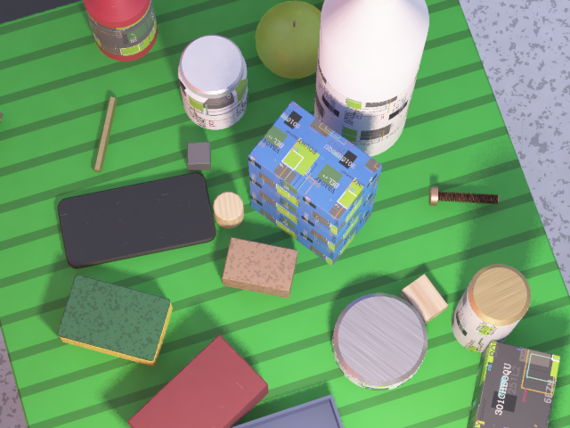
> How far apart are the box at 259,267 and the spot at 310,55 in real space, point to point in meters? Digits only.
0.20
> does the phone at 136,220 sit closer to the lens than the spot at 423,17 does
no
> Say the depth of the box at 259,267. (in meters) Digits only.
1.38
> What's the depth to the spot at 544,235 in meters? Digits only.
1.42
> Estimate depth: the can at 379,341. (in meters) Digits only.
1.36
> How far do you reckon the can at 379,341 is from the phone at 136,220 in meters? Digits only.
0.25
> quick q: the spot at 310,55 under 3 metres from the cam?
yes
